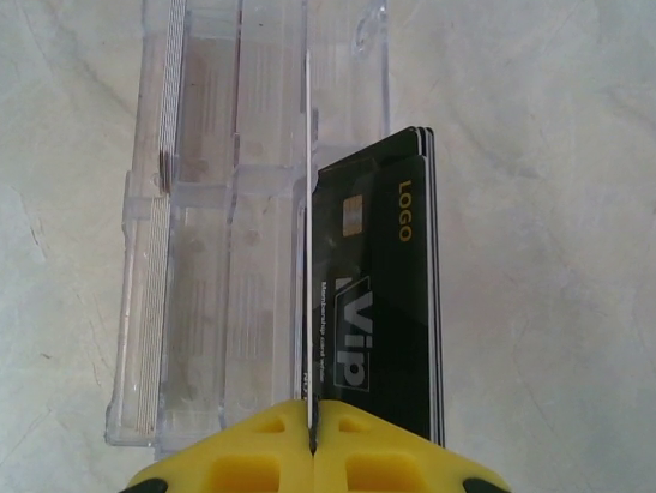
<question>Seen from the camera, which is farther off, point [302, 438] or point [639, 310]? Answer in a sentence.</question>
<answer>Of the two, point [302, 438] and point [639, 310], the farther is point [639, 310].</answer>
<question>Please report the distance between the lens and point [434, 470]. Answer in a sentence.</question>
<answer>The depth of point [434, 470] is 6.5 cm.</answer>
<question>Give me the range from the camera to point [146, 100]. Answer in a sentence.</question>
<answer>The z-distance from the camera to point [146, 100] is 23.6 cm.</answer>
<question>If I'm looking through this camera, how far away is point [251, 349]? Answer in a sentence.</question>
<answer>Along the camera's viewing axis, point [251, 349] is 21.8 cm out.</answer>
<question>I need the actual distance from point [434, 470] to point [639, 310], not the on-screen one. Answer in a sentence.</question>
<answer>The Euclidean distance from point [434, 470] to point [639, 310] measures 23.1 cm.</answer>
